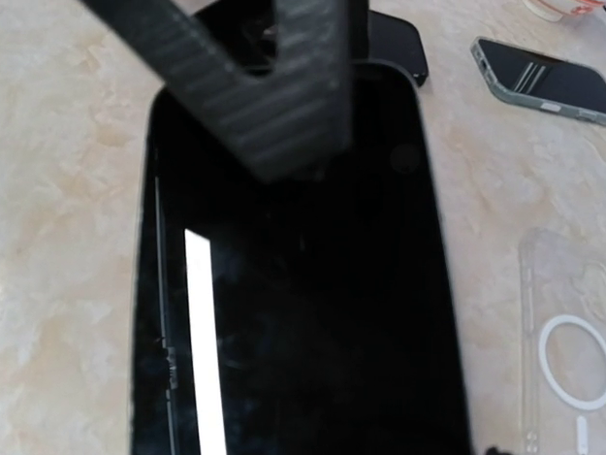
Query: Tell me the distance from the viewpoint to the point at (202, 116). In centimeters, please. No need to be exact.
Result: 7 cm
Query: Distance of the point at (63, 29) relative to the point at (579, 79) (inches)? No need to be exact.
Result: 17 in
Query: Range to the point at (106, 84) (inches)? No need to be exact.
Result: 11 in
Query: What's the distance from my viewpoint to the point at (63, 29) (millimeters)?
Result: 285 mm
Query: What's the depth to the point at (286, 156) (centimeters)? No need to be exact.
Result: 7 cm
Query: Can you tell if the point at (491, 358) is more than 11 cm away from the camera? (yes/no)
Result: yes
